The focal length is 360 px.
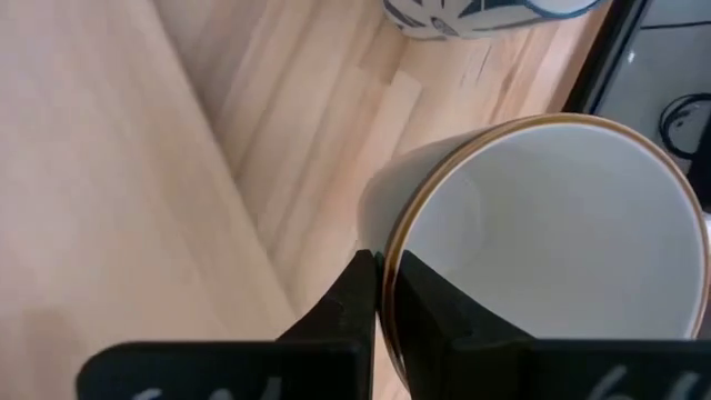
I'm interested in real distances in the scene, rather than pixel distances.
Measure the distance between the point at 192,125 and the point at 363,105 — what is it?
118 mm

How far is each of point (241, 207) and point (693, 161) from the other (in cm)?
222.6

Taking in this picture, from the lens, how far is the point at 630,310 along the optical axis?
0.12 meters

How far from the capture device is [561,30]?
299 mm

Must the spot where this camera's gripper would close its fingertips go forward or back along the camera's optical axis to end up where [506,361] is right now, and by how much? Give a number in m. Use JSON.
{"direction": "back", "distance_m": 0.065}

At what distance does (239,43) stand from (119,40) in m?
0.07

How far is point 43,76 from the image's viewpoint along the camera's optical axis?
0.478 feet

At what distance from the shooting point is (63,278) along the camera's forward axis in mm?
164

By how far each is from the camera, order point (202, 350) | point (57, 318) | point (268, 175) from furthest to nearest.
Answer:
point (268, 175) > point (57, 318) > point (202, 350)

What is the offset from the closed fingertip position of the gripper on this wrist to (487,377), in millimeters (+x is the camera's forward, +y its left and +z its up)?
(-60, -8, -6)

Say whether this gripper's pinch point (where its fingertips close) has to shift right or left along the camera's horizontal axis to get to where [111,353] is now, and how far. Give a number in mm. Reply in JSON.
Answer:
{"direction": "left", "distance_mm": 34}

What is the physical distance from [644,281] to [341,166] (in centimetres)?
17.7

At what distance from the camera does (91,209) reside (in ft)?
0.53

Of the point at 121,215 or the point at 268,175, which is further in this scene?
the point at 268,175

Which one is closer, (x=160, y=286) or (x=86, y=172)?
(x=86, y=172)

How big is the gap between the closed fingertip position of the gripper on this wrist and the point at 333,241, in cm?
15.7

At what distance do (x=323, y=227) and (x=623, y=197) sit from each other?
179 mm

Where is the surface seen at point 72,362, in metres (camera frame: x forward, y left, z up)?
(0.173, 0.136, -0.078)

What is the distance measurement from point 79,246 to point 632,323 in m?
0.23

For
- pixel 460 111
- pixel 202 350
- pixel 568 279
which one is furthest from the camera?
pixel 460 111

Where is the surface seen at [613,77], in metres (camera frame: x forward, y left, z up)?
(0.308, -0.226, 0.108)

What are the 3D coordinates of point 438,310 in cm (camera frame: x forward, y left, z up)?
(6.9, -1.6, -2.1)

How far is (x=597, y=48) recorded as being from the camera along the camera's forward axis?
310 millimetres

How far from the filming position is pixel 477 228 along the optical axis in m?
0.17

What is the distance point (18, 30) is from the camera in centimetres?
14.0

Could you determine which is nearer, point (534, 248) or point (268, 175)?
point (534, 248)

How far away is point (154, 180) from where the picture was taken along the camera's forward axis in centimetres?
16.9
